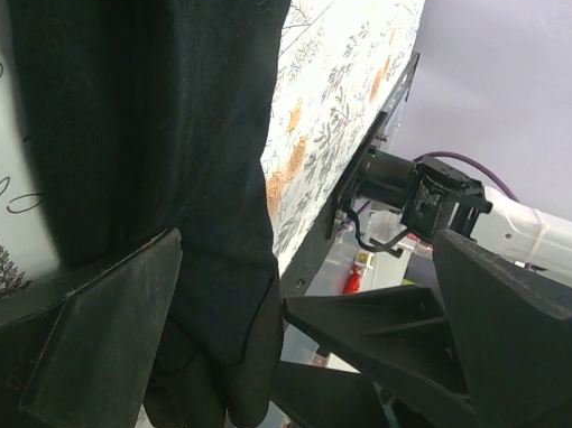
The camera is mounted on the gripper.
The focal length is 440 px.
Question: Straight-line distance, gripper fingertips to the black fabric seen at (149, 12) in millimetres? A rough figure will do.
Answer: The gap is 85 mm.

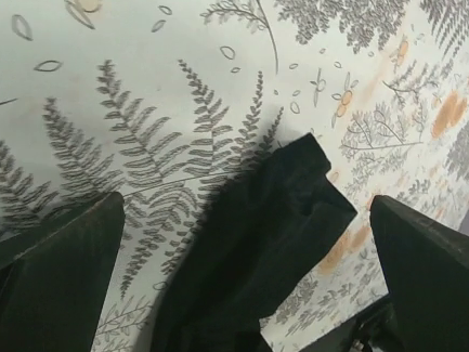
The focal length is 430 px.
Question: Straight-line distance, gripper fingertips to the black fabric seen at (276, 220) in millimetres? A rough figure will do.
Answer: The gap is 61 mm.

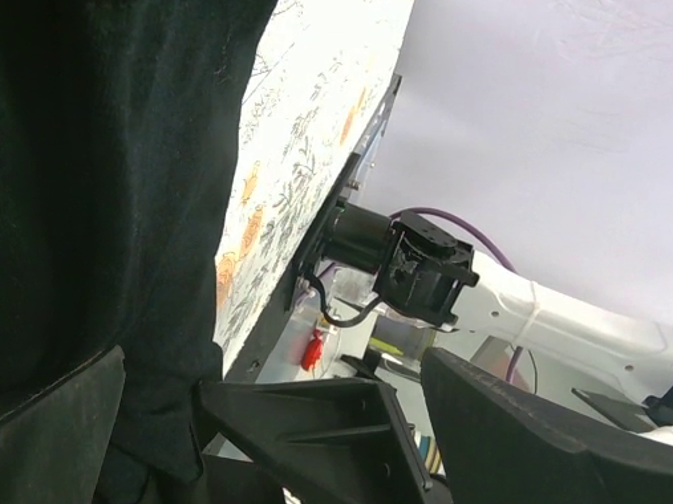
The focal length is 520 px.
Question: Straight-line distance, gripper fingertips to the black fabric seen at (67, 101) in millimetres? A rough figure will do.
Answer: The gap is 88 mm.

